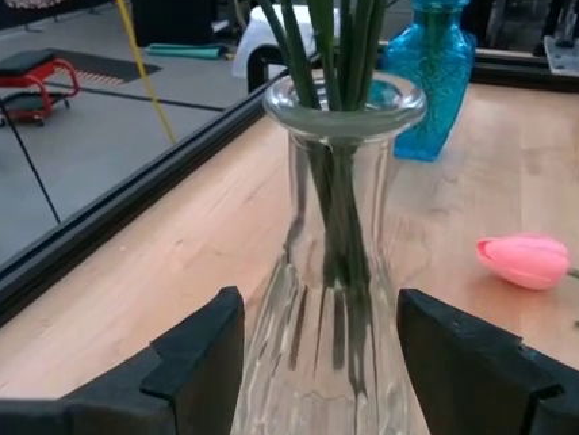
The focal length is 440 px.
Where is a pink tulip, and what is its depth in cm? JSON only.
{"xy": [525, 256], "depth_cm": 23.6}
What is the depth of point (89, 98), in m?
2.986
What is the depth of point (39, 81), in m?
2.611
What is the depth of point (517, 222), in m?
0.304
